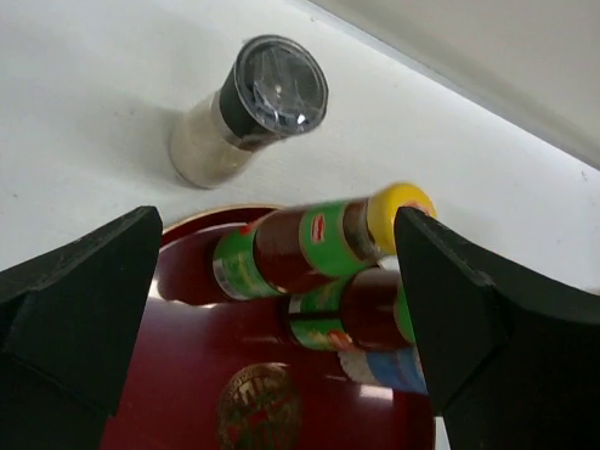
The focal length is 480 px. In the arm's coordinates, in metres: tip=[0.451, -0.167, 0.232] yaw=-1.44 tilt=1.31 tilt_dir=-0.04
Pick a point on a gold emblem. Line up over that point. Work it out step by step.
Gold emblem: at (260, 404)
Going straight down, the gripper lands at: (117, 290)
Error right in the image ≈ 0.110 m
Error up in the image ≈ -0.074 m
Image right, in the arm's axes = (cos(yaw), sin(yaw)) = (cos(-1.44), sin(-1.44)) = (0.130, -0.991)
Image up, in the arm's axes = (-sin(yaw), cos(yaw)) = (0.991, 0.130)
Move = error right × image right + error up × image up = 0.110 × (0.130, -0.991) + (-0.074) × (0.991, 0.130) = (-0.059, -0.119) m
Goal = tip + move = (0.451, -0.167) + (-0.059, -0.119) = (0.392, -0.286) m
Distance to move = √((-0.059)² + (-0.119)²) = 0.133 m
Already lined up (within 0.02 m)? 0.133 ≥ 0.02, so no
